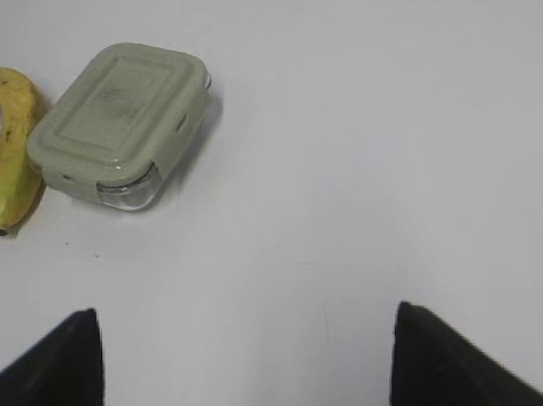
Does the banana lie closer than 7.7 inches to the tips of the claw? Answer yes or no.
=> No.
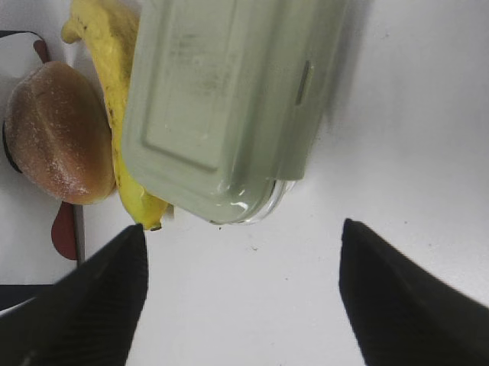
Does the banana lie closer than 4 inches to the tips of the claw? Answer yes or no.
=> No.
